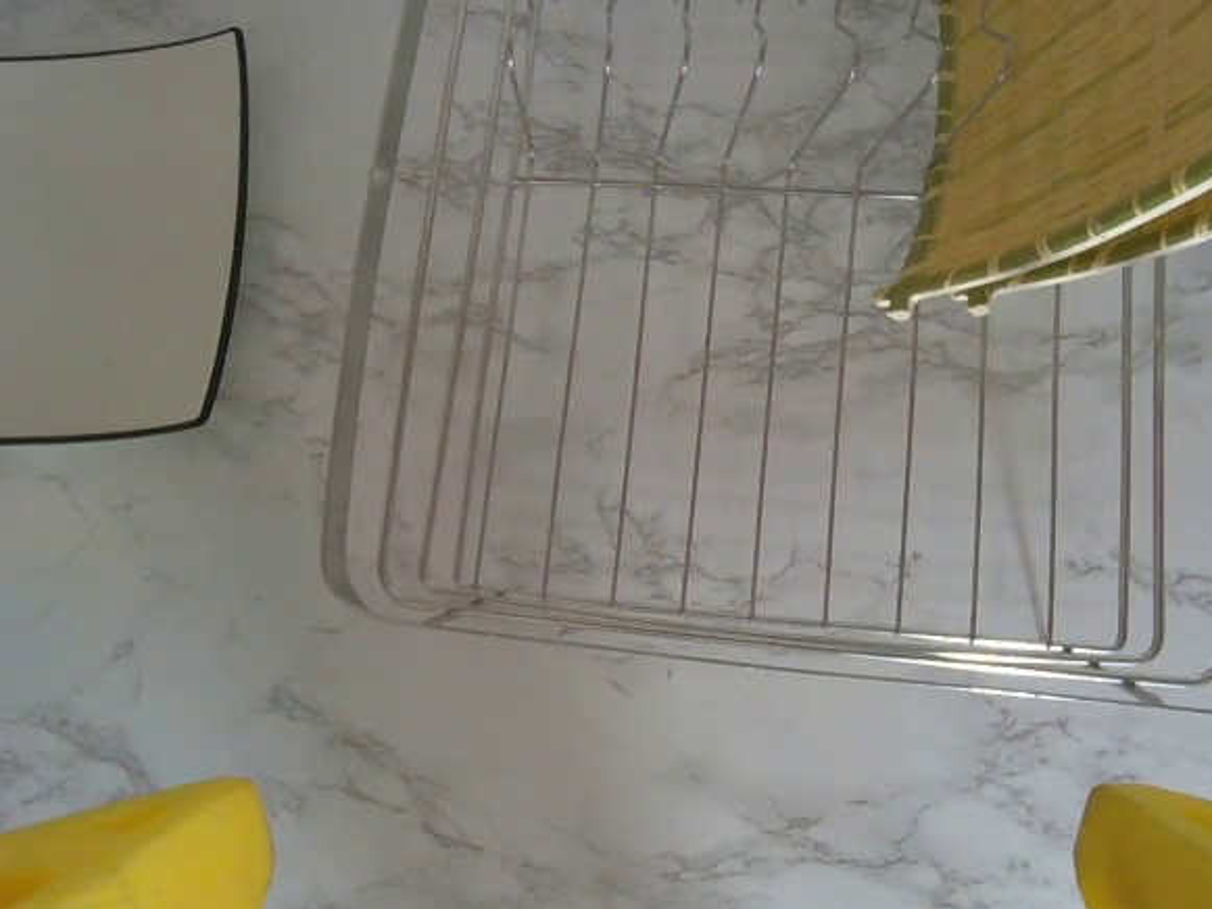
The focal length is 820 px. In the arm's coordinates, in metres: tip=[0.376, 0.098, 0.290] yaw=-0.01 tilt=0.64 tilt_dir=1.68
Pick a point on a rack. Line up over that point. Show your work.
Rack: at (791, 418)
Where the gripper would land: (732, 719)
Gap right in the picture ≈ 0.030 m
Gap up in the picture ≈ 0.136 m
Picture right, in the arm's axes = (cos(yaw), sin(yaw)) = (cos(-0.01), sin(-0.01)) = (1.000, -0.010)
Picture up, in the arm's axes = (-sin(yaw), cos(yaw)) = (0.010, 1.000)
Move = gap right × picture right + gap up × picture up = 0.030 × (1.000, -0.010) + 0.136 × (0.010, 1.000) = (0.031, 0.136) m
Target = tip + move = (0.376, 0.098) + (0.031, 0.136) = (0.407, 0.234) m
Distance to move = √(0.031² + 0.136²) = 0.139 m
Lined up to begin with (within 0.02 m)? 0.139 ≥ 0.02, so no
